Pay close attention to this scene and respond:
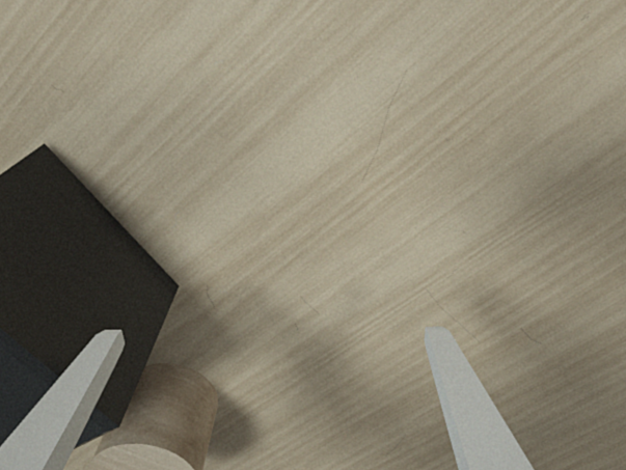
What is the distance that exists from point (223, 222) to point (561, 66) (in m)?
0.090

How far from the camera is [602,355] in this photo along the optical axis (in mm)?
155

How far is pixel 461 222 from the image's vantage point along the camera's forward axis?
133 mm

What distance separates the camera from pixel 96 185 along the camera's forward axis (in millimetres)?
129

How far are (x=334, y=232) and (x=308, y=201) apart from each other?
12 mm

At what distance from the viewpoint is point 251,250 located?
0.138m

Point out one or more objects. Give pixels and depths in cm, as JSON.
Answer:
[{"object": "block", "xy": [36, 306], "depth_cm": 9.8}, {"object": "cylinder", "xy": [158, 438], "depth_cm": 13.8}]

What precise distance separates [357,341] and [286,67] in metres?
0.084

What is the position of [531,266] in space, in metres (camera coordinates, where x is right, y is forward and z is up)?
(0.061, 0.139, -0.009)

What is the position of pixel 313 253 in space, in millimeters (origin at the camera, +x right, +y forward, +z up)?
(0, 139, -5)

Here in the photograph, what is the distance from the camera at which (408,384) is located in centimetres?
16.3

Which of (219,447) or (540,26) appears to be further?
(219,447)

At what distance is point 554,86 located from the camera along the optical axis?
11.4cm

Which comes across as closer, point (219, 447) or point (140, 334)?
point (140, 334)

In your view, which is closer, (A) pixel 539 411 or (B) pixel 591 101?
(B) pixel 591 101

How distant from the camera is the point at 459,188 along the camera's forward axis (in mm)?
128

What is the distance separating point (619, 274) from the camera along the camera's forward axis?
140mm

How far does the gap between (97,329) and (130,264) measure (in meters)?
0.024
